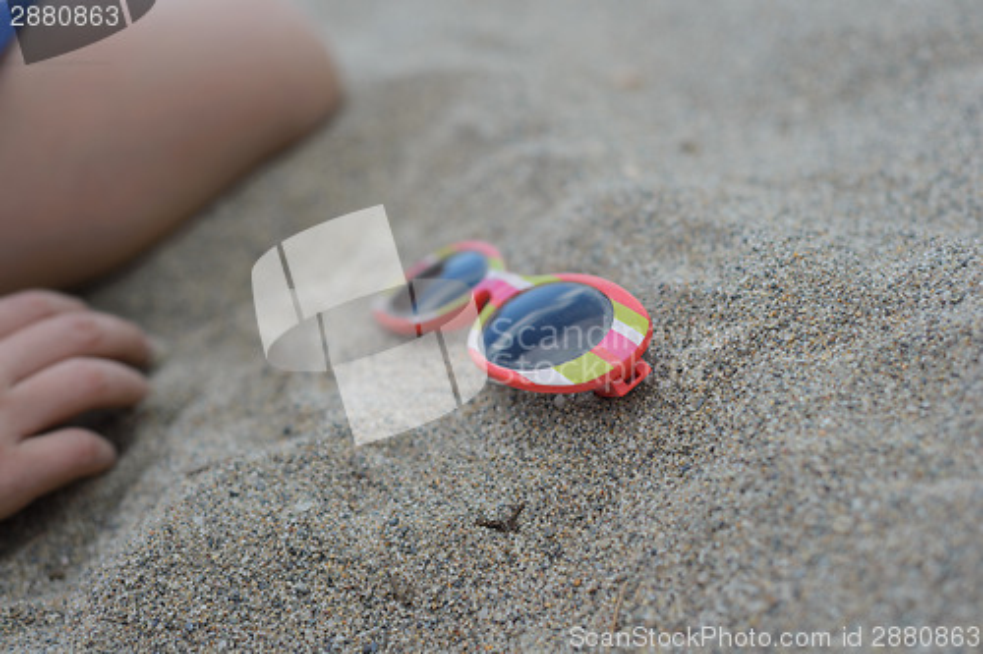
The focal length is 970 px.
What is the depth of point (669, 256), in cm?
34.1
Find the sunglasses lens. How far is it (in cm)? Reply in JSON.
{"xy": [547, 327], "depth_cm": 31.1}
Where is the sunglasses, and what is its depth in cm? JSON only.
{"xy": [527, 321], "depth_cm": 31.5}
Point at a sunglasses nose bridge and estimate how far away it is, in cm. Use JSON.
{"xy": [498, 289], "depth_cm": 33.3}
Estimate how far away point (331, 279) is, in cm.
40.8
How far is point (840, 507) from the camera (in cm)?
24.7
